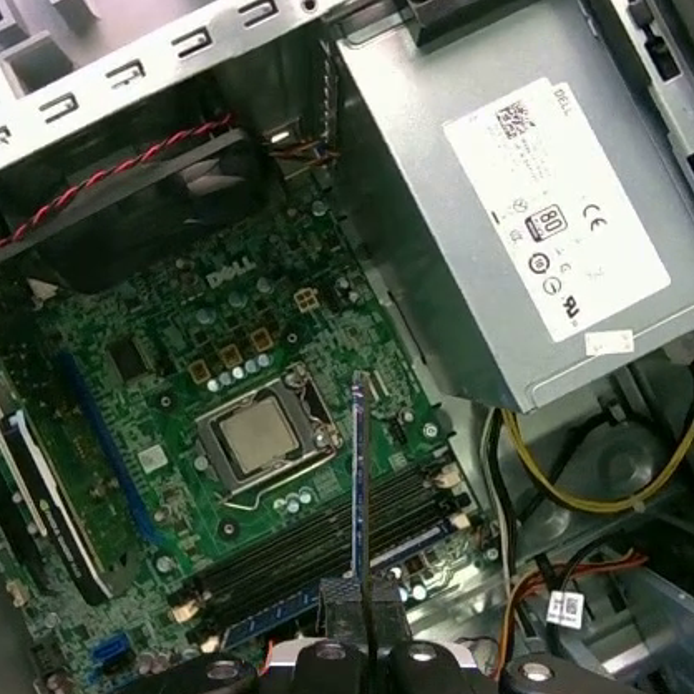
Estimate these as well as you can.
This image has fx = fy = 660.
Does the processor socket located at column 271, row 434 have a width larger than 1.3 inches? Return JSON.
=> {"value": true}
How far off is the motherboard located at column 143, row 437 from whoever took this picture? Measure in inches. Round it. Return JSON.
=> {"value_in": 14}
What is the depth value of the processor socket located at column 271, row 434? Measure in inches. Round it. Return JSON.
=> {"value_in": 14}
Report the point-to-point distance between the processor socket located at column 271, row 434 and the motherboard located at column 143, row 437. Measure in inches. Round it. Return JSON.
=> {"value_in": 3}
